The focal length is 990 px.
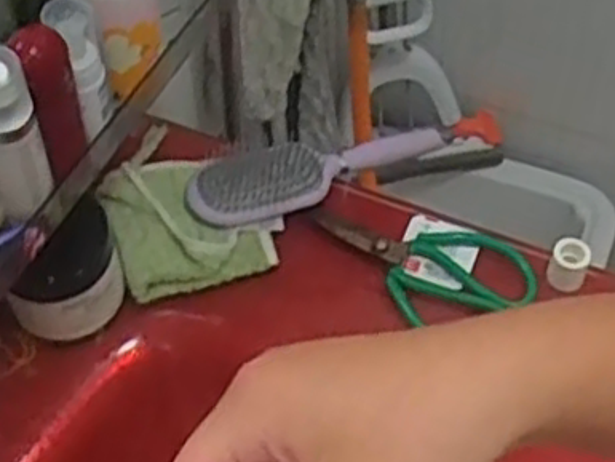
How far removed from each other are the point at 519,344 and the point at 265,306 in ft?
1.58

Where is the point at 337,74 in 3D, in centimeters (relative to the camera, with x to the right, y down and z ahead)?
(3.5, -17.9, 112.6)

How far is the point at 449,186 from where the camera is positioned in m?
1.37

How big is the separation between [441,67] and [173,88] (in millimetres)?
420

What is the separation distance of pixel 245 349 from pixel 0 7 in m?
0.31

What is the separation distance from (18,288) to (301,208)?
24.6cm

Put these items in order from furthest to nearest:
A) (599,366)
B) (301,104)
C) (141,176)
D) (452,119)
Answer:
(452,119)
(301,104)
(141,176)
(599,366)

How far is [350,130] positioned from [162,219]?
41.6 cm

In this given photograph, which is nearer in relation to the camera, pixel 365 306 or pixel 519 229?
pixel 365 306

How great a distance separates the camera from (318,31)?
1082 millimetres

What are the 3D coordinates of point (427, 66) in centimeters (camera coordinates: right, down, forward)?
(15.4, -21.2, 127.3)

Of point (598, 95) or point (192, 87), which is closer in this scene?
point (192, 87)

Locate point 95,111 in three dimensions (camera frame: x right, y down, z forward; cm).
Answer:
(-14.1, -8.0, 64.9)

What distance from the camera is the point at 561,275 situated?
0.77 metres

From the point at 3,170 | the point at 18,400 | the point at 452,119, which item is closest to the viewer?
the point at 3,170

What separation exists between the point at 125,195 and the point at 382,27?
0.46 meters

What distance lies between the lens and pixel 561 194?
4.475 feet

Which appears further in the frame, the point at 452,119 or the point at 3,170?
the point at 452,119

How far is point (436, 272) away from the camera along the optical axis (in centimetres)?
79.5

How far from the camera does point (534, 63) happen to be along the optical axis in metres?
1.29

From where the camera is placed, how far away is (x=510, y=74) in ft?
4.32

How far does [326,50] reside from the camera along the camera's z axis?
1.10 metres

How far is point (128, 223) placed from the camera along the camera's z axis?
0.81 metres
